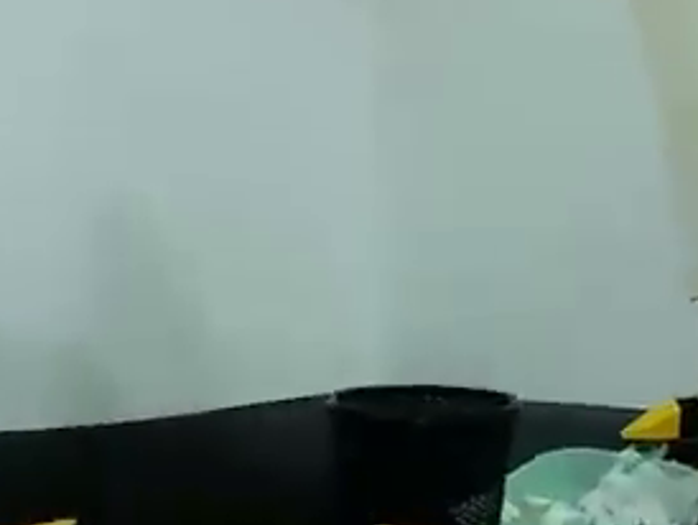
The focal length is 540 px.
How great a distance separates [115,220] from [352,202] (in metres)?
0.436

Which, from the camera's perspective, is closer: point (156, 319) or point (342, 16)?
point (156, 319)

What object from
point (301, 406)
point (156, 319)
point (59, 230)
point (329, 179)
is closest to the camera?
point (59, 230)

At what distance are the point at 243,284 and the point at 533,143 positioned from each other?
49.3cm

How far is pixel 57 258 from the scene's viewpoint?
1.740 feet

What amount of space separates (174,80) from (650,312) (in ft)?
2.358

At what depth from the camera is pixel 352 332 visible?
91.4cm

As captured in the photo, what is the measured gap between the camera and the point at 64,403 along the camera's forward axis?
1.737 feet

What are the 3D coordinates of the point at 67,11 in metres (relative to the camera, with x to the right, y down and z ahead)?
(-0.323, -0.312, 0.536)

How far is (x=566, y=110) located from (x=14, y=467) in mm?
833

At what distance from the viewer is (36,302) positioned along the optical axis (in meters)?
0.510

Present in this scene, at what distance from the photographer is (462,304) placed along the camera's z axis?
2.847ft

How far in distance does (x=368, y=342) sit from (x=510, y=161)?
392 mm

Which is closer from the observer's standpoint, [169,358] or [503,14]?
[169,358]

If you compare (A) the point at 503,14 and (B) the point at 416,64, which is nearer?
(A) the point at 503,14

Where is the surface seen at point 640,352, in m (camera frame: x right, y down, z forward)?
(0.417, 0.118, 0.670)

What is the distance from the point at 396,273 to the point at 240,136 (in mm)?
372

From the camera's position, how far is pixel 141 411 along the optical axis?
0.608 meters

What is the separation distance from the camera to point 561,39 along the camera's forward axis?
0.760 meters

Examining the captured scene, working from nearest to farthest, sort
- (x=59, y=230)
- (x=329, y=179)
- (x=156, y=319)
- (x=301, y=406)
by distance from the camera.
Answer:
(x=59, y=230), (x=156, y=319), (x=301, y=406), (x=329, y=179)

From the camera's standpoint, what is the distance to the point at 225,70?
0.723 metres

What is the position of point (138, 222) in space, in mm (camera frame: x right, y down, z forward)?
(-251, -49, 614)

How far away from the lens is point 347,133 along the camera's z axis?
91.9cm
